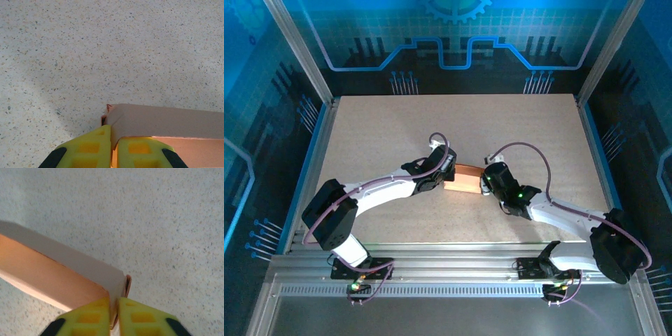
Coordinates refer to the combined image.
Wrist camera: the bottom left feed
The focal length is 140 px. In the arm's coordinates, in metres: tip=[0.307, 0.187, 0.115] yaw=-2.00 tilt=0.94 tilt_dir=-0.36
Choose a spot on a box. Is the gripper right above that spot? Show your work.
Box: pixel (52, 269)
Spot straight below the gripper: (121, 314)
Error right in the picture ≈ -0.044 m
Error up in the picture ≈ 0.023 m
Picture right, in the arm's axes = (cos(yaw), sin(yaw)) = (cos(-2.00), sin(-2.00)) = (-0.416, -0.909)
Picture up, in the arm's axes = (-sin(yaw), cos(yaw)) = (0.909, -0.416)
Move = error right × picture right + error up × picture up = -0.044 × (-0.416, -0.909) + 0.023 × (0.909, -0.416) = (0.039, 0.030) m
Target = tip + move = (0.307, 0.187) + (0.039, 0.030) = (0.346, 0.217) m
Length of the move = √(0.039² + 0.030²) = 0.049 m
Lined up (within 0.02 m)? 0.049 ≥ 0.02, so no
